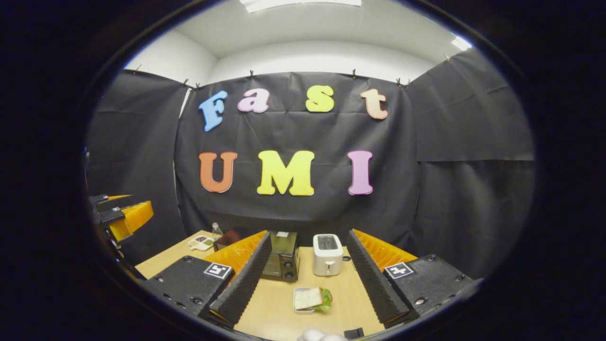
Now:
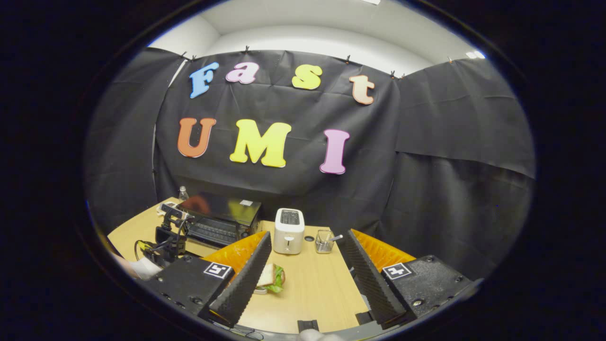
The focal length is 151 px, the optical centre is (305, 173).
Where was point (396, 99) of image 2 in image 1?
[408, 108]
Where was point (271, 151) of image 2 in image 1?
[298, 180]
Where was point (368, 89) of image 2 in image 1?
[380, 102]
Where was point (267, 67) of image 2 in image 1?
[277, 93]
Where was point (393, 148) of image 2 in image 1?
[414, 159]
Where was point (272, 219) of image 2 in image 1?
[310, 246]
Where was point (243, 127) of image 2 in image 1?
[266, 159]
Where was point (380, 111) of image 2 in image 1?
[396, 124]
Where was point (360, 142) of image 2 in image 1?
[382, 158]
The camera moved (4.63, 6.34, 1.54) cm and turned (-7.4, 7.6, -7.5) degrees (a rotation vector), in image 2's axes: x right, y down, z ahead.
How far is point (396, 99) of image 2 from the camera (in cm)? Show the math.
In image 1: (408, 108)
Lens distortion: too large to triangulate
Depth: about 85.0 cm
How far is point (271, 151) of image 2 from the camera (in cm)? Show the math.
In image 1: (298, 180)
Lens distortion: small
Corrected for the turn = (298, 180) rotated by (7.4, -7.6, 7.5) degrees = (278, 158)
Shift in x = 278 - 271 = 7 px, too small to triangulate
Depth: about 88.4 cm
